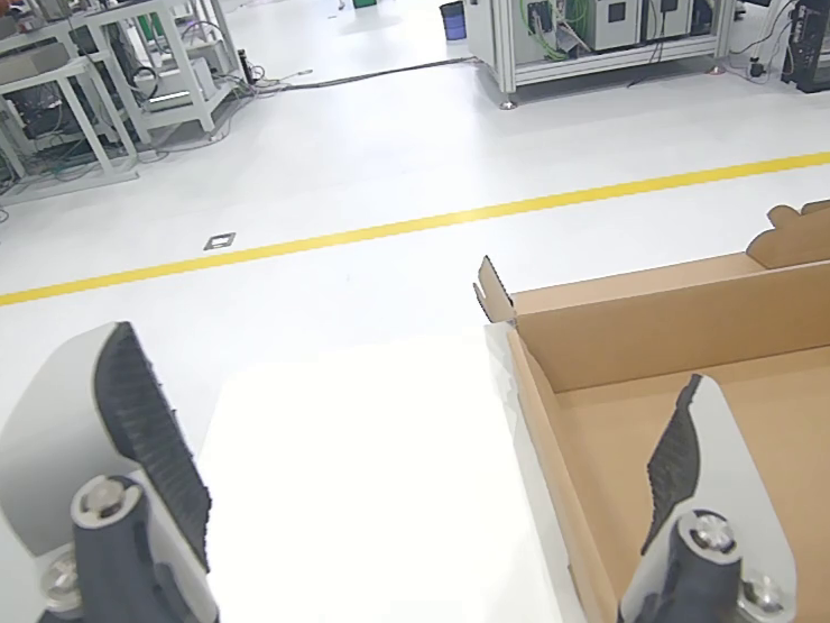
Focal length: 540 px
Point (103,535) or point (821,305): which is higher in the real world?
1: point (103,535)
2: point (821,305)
1
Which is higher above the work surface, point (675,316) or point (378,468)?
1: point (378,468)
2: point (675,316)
2
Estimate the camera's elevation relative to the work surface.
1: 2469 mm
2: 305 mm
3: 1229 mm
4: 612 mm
2
